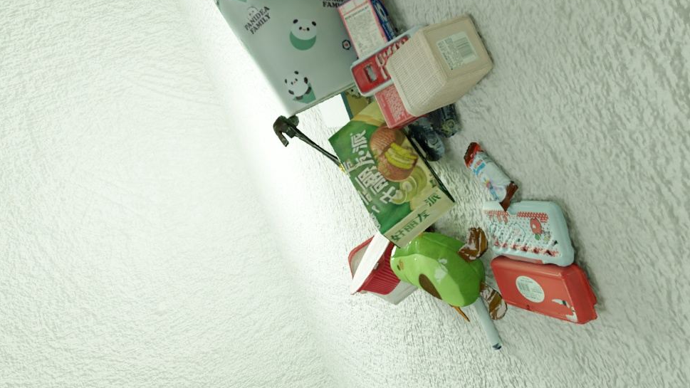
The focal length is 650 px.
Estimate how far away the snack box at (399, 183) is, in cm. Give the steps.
Opposite edges: (353, 118), (427, 228)
True span ≈ 21.1 cm
Span in pixels = √((427 - 353)² + (228 - 118)²) = 133 px
Depth = focal length × true span / span in pixels = 650 × 21.1 / 133 = 103.1 cm
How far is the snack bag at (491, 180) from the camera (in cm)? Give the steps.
Opposite edges: (467, 148), (511, 199)
True span ≈ 9.2 cm
Span in pixels = √((511 - 467)² + (199 - 148)²) = 67 px
Depth = focal length × true span / span in pixels = 650 × 9.2 / 67 = 89.3 cm
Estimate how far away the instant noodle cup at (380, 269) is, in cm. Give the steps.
Opposite edges: (364, 241), (396, 304)
True span ≈ 14.8 cm
Span in pixels = √((396 - 364)² + (304 - 241)²) = 71 px
Depth = focal length × true span / span in pixels = 650 × 14.8 / 71 = 135.5 cm
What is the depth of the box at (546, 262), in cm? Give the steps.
Opposite edges: (528, 200), (576, 323)
True span ≈ 17.3 cm
Span in pixels = √((576 - 528)² + (323 - 200)²) = 132 px
Depth = focal length × true span / span in pixels = 650 × 17.3 / 132 = 85.2 cm
